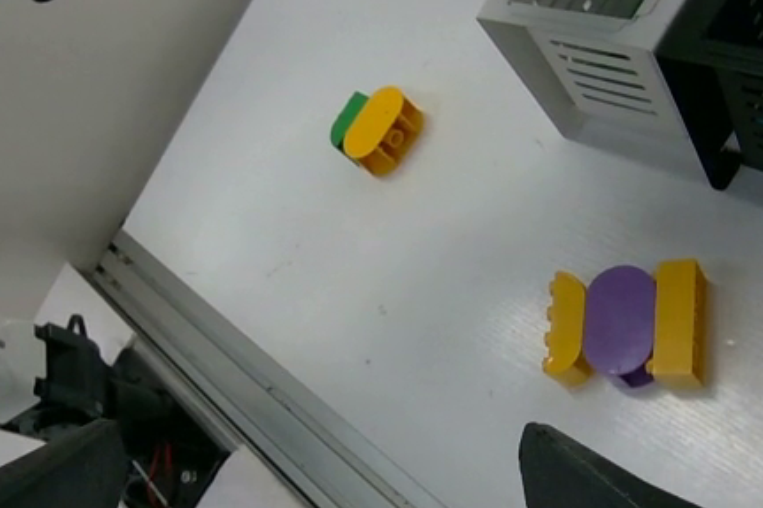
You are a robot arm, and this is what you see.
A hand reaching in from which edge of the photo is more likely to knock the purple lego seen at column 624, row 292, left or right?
Right.
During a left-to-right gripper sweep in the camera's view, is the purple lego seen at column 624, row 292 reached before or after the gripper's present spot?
After.
